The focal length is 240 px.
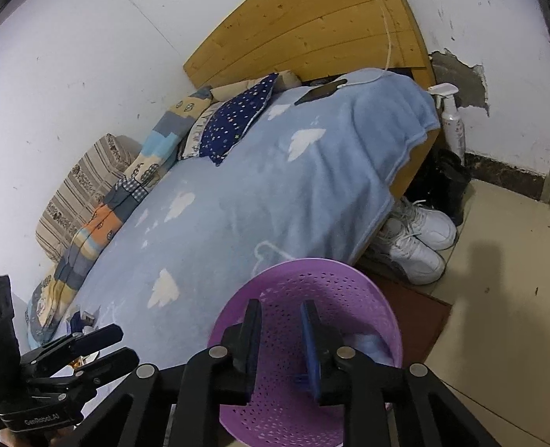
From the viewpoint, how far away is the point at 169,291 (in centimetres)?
37.5

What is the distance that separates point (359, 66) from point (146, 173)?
0.925 metres

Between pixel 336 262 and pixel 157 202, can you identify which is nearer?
pixel 336 262

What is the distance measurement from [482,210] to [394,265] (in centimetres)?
33.4

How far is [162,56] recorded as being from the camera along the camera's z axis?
111.0 cm

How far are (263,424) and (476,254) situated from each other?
0.585m

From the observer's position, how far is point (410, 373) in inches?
2.27

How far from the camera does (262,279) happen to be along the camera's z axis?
27.9cm

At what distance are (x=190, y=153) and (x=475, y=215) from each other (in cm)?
102.8

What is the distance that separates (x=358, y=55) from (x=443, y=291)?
2.052ft

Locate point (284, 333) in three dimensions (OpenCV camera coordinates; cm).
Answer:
(1.3, 15.3, 31.1)

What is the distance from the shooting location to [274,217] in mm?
361

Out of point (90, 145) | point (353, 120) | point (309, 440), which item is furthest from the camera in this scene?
point (90, 145)

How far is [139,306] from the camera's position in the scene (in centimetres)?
40.1

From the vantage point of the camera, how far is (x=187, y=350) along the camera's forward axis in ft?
0.949

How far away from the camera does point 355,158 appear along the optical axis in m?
0.360

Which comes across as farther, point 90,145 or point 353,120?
point 90,145

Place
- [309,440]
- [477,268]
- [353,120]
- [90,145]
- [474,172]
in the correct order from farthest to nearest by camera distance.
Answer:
[90,145], [474,172], [477,268], [353,120], [309,440]

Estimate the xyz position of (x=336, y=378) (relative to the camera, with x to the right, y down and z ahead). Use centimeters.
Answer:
(2.0, 4.9, 6.3)

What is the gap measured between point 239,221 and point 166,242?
23.5 cm

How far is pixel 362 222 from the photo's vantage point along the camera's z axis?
1.175ft

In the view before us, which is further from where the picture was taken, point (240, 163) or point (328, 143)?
point (240, 163)

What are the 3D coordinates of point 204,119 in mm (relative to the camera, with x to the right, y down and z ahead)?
(-283, -423, 881)
